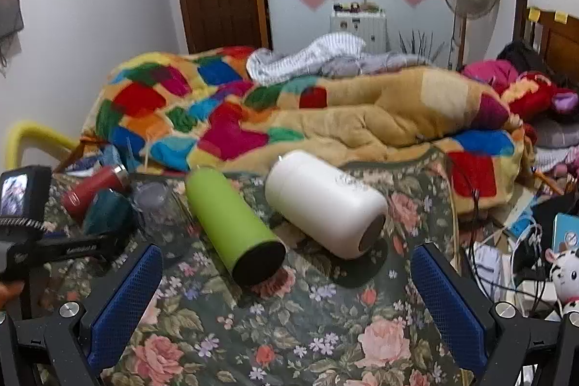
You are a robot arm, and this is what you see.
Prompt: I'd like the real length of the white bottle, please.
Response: 14.6 cm.

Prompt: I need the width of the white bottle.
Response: 7.9 cm.

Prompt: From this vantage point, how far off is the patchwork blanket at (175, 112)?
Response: 86.7 cm.

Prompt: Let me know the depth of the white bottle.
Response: 29.1 cm.

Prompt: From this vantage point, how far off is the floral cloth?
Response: 23.3 cm.

